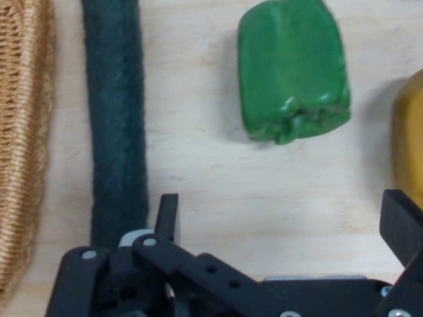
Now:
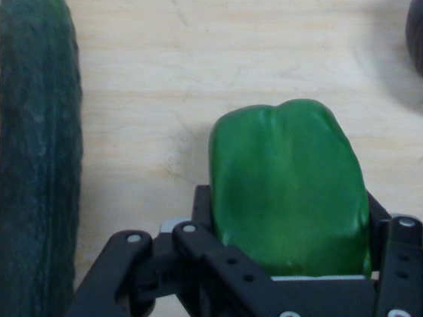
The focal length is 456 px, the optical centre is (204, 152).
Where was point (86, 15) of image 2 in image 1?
out of view
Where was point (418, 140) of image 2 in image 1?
[392, 16]
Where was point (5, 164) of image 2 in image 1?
[92, 55]
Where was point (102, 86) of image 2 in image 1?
[150, 3]
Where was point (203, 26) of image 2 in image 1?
out of view
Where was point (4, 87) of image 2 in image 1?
[84, 3]
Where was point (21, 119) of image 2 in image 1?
[99, 23]
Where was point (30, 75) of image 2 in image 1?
out of view
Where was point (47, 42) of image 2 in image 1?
out of view
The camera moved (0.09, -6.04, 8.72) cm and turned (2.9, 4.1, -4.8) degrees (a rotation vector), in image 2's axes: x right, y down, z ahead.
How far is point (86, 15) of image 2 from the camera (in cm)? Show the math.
Same point in image 1: out of view, so can't triangulate
Depth by eye ~ 26.8 cm
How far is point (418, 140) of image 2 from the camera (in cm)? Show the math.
Same point in image 1: (392, 16)
Lens distortion: small
Corrected for the turn = (392, 16) rotated by (-2.9, -4.1, 4.8) degrees = (362, 58)
Parallax in y = 58 - 140 = -82 px
Pixels from centre = 58 - 152 = -94 px
Depth = (focal length * move down - pixels from centre * move ahead) / parallax = (456 * (-6.04) - (-94) * 8.72) / (-82) = (-2754.24 - (-819.68)) / (-82) = -1934.56 / (-82) = 23.6 cm
